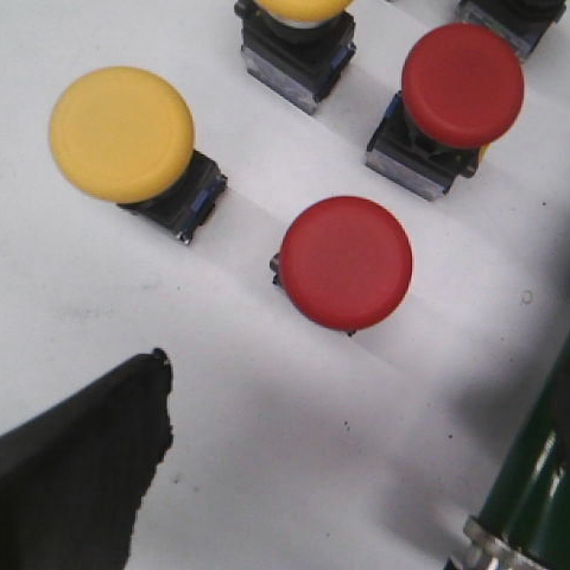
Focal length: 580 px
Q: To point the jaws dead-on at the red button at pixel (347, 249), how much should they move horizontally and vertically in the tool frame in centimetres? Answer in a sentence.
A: Depth aside, aligning with the red button at pixel (347, 249) needs a move of 0.5 cm to the left and 1.6 cm up.
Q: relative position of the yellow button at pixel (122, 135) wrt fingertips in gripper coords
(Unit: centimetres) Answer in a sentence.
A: To touch the yellow button at pixel (122, 135), the robot must shift its gripper 6.6 cm to the left, 4.7 cm up and 6.7 cm forward.
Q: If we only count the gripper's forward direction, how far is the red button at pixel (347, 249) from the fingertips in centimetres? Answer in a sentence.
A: Looking down the gripper's axis, the fingertips are behind the red button at pixel (347, 249) by 6.1 cm.
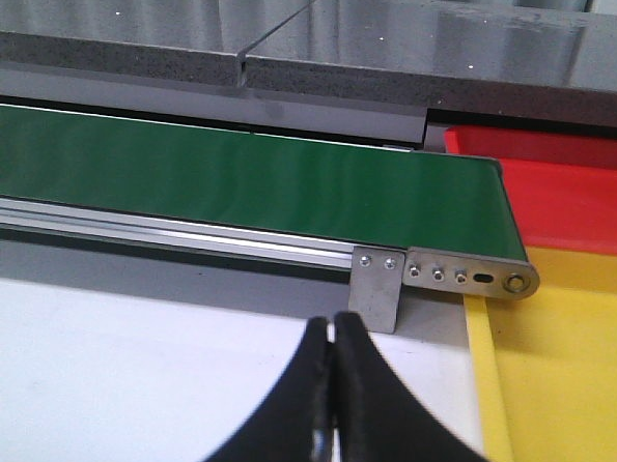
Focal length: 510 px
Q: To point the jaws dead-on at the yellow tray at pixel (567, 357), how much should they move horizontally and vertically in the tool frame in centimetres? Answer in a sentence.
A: Depth aside, aligning with the yellow tray needs a move of 15.4 cm to the right and 13.2 cm down.
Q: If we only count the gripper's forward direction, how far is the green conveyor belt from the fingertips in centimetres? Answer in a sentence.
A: Looking down the gripper's axis, the fingertips are behind the green conveyor belt by 27.2 cm.
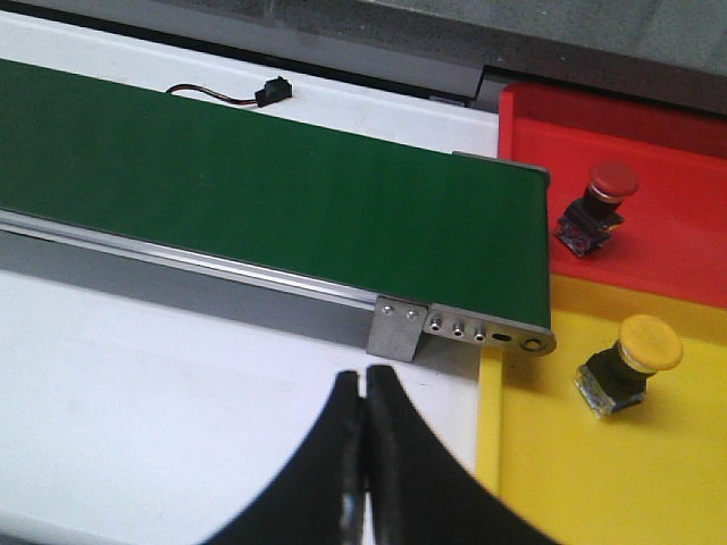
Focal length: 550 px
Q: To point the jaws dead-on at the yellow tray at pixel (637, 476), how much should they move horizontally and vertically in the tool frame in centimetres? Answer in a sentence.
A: Depth aside, aligning with the yellow tray needs a move of 17.5 cm to the right and 18.3 cm down.
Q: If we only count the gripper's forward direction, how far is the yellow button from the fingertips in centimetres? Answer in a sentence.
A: Looking down the gripper's axis, the fingertips are behind the yellow button by 19.4 cm.
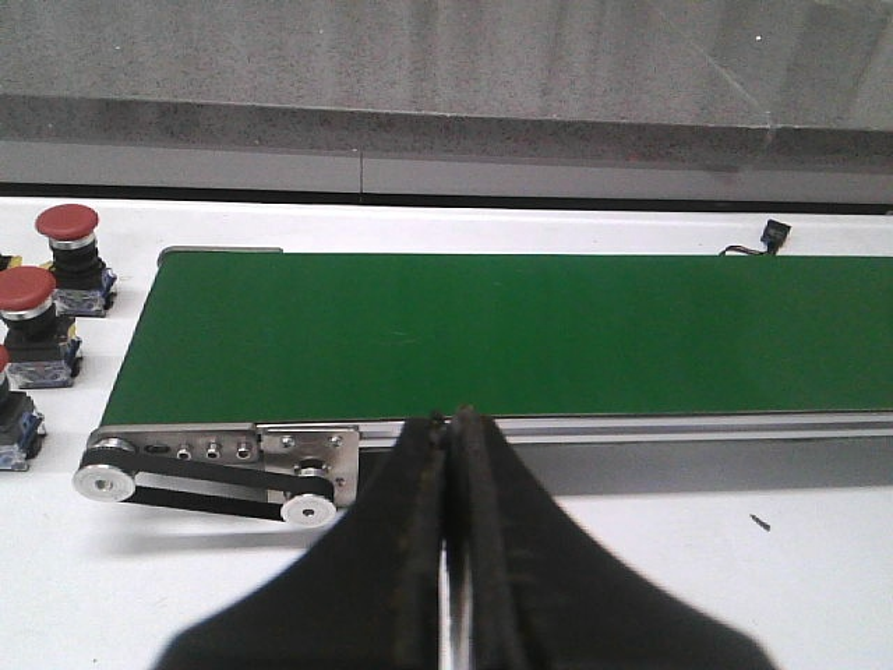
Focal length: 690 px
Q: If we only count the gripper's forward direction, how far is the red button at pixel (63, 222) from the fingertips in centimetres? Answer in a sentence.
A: Looking down the gripper's axis, the fingertips are behind the red button at pixel (63, 222) by 35.7 cm.
